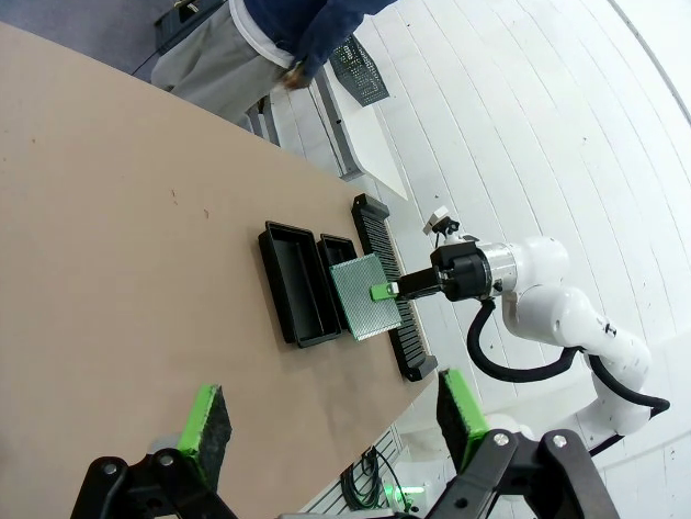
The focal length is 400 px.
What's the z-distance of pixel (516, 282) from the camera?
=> Looks like 23.2 inches.
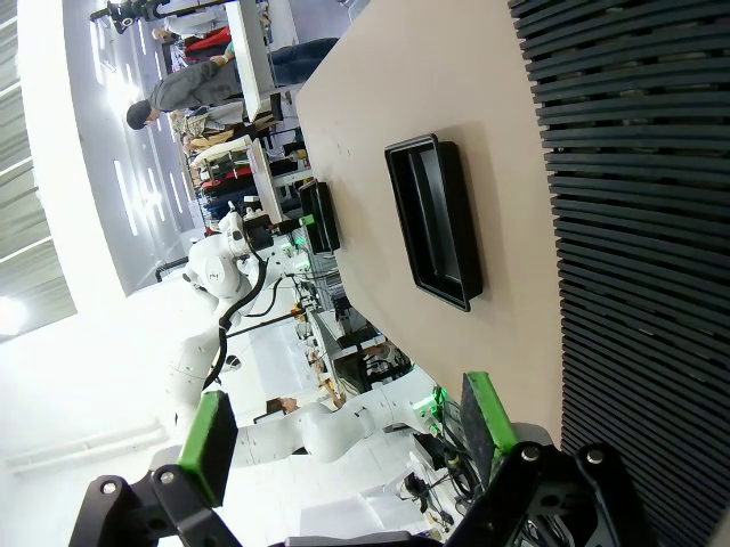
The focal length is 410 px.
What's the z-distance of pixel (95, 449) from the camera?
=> Looks like 144.0 inches.
